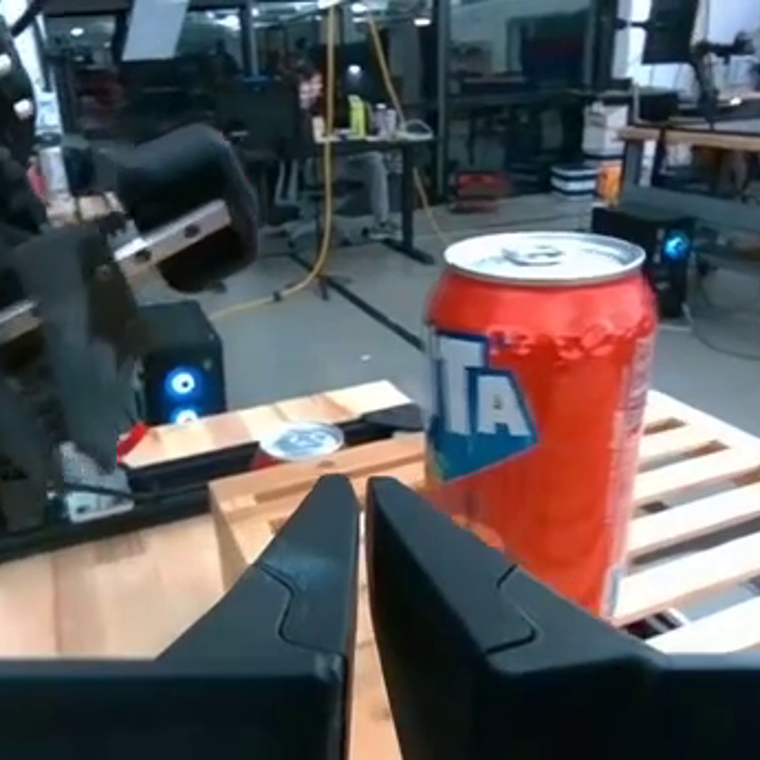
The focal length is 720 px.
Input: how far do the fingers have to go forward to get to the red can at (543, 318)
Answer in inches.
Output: 3.4
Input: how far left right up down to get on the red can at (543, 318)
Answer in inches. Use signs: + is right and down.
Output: 2.0, -0.3
